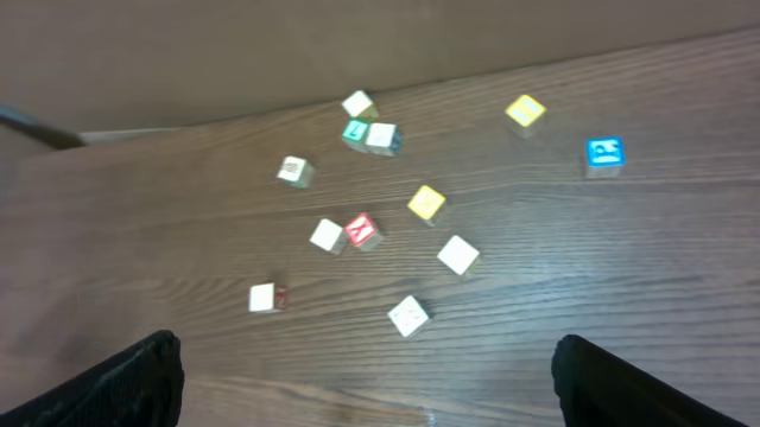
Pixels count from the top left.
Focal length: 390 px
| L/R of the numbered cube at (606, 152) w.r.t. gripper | right |
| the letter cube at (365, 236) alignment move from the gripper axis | left 1.5 cm / down 13.2 cm |
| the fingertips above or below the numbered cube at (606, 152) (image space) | below |
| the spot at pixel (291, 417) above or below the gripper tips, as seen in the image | below |
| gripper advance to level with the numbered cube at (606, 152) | 28.8 cm |
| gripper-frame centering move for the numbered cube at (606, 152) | right 21.9 cm / down 2.9 cm |
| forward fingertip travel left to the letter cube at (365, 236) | 30.7 cm |
